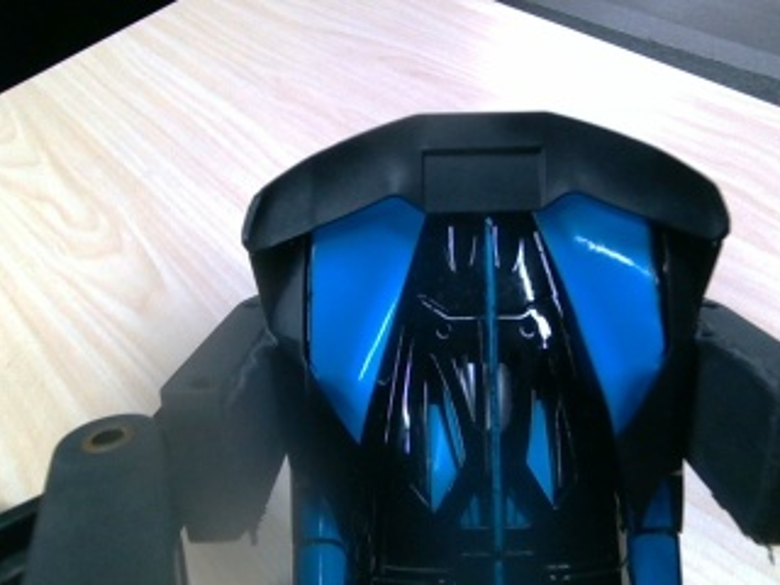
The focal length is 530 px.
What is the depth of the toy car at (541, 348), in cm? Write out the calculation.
Actual span ≈ 5.9 cm
Edge pixels: (276, 348), (693, 348)
Span in the image = 693 - 276 = 417 px
Distance = focal length * actual span / span in the image = 530 * 5.9 / 417 = 7.5 cm
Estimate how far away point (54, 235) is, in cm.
33.3
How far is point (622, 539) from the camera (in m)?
0.075
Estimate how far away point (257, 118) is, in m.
0.377
